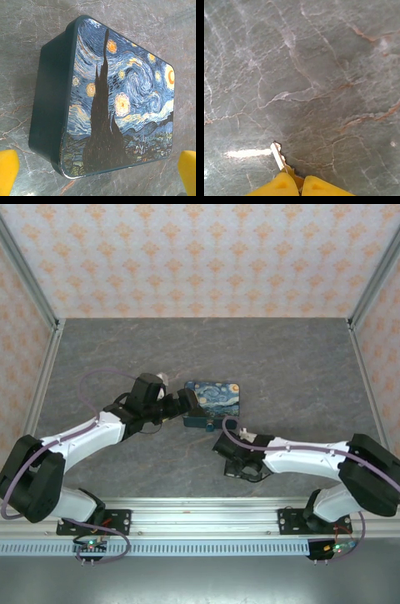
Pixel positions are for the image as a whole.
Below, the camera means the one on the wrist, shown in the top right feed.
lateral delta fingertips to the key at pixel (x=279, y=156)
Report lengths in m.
Left: 0.011 m.

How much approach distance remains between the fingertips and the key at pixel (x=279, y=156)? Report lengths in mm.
5 mm.

